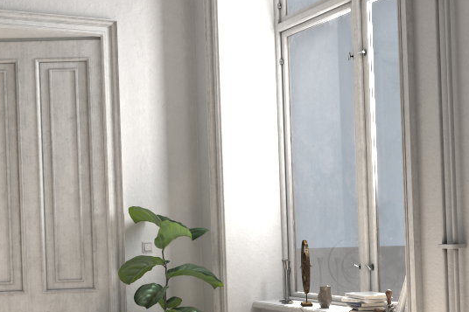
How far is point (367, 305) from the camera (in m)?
4.522
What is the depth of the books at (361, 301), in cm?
452.6
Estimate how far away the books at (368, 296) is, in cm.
451.7
